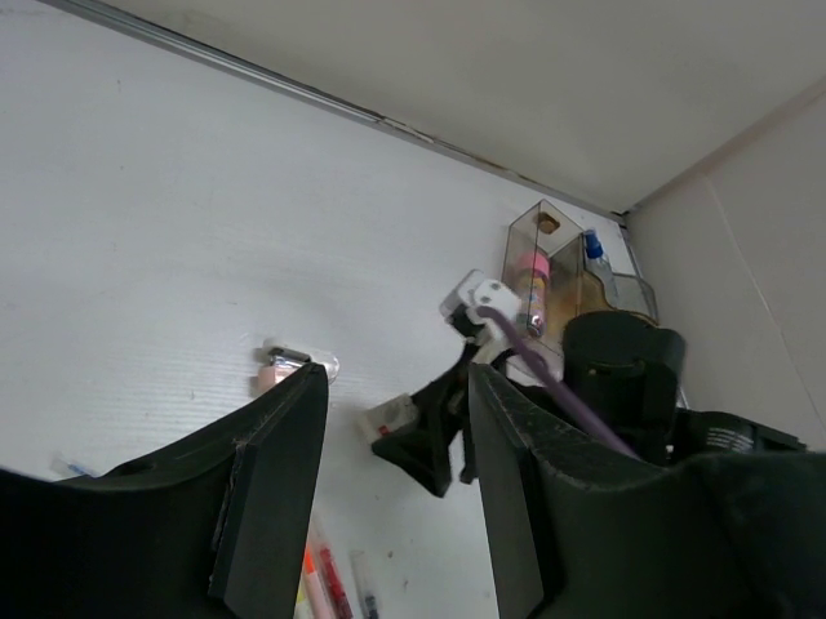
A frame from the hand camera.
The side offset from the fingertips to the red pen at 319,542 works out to 7 centimetres left.
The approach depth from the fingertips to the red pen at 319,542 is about 3 centimetres.
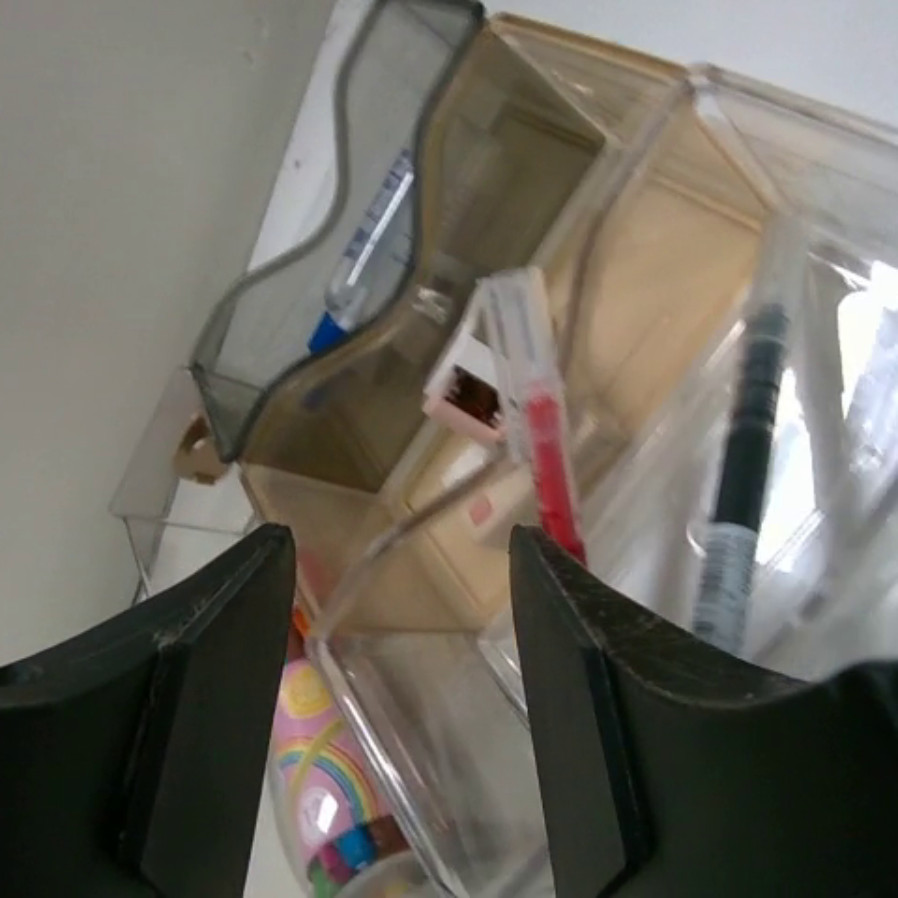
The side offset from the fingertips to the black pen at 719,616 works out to 6 centimetres right.
